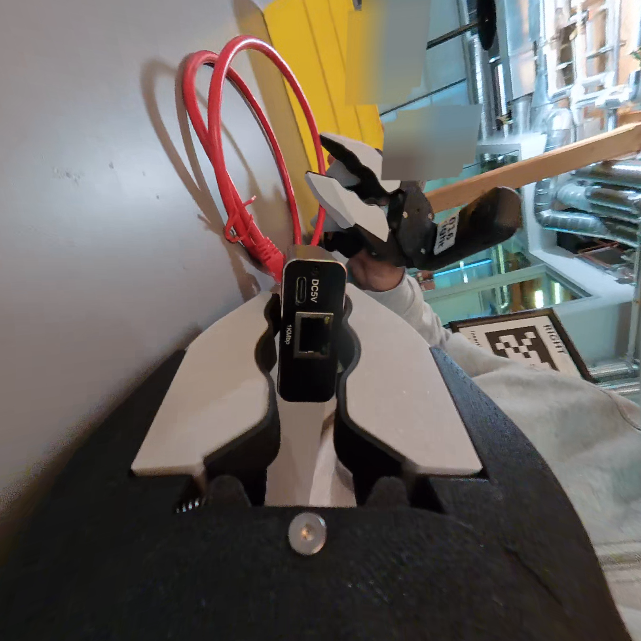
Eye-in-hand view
How much more remote from the camera is the surface at 524,293 than the surface at 89,46, in centimeters? Reply in plain English. About 441.6 centimeters further away.
What's the distance from my viewpoint to the surface at 103,140, in centimeters? Reply in plain English. Around 10.5 centimeters.
For the log: distance between the surface at 103,140 and the surface at 524,293, in centimeters? Reply in plain English. roughly 529.6 centimeters
Find the distance between the surface at 626,578 and the camera. (in centimeters) Reply in plain English. It's roughly 25.5 centimeters from the lens.
Farther one, the surface at 70,478 or the surface at 592,67? Reply in plain English. The surface at 592,67 is further.
